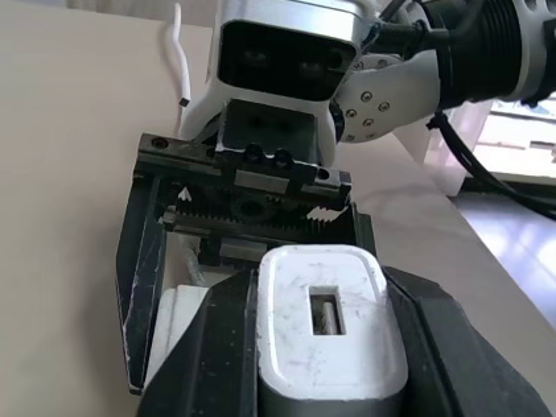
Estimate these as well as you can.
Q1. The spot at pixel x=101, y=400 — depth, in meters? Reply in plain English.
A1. In camera coordinates, the spot at pixel x=101, y=400 has a depth of 0.156 m.

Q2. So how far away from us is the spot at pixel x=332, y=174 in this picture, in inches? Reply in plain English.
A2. The distance between the lens and the spot at pixel x=332, y=174 is 7.3 in.

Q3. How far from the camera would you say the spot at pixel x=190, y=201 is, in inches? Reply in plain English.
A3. From the viewpoint of this photo, the spot at pixel x=190, y=201 is 7.5 in away.

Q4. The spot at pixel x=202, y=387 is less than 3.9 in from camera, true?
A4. yes

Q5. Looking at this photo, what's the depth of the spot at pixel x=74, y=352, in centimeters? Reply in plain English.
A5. From the lens, the spot at pixel x=74, y=352 is about 17.0 cm away.

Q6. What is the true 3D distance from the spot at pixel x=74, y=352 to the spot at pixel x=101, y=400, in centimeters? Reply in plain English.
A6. The 3D distance between the spot at pixel x=74, y=352 and the spot at pixel x=101, y=400 comes to 2.3 cm.

